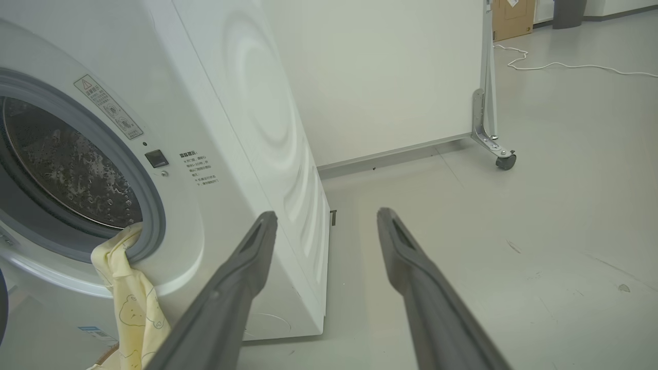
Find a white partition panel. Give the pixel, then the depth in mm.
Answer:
[391,77], 834 mm

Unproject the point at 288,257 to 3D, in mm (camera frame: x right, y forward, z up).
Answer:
(-67, 428, -125)

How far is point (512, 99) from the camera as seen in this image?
1.23 m

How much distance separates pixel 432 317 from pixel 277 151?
429 mm

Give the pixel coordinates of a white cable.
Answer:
(565,63)

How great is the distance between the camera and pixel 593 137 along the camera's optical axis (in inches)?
32.84

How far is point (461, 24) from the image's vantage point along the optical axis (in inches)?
29.95

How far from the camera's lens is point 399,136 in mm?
944

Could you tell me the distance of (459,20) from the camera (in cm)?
75.5

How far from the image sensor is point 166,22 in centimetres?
23.8

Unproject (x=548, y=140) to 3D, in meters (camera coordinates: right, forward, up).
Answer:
(0.792, 0.890, 0.152)

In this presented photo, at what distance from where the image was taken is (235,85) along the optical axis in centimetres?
35.5

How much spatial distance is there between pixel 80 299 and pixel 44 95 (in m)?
0.44

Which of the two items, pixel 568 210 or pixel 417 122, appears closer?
pixel 568 210

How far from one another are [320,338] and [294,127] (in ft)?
1.57

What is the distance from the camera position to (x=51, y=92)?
277mm

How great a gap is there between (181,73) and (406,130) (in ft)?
2.65

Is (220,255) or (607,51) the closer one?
(220,255)

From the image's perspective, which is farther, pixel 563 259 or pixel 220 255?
pixel 563 259
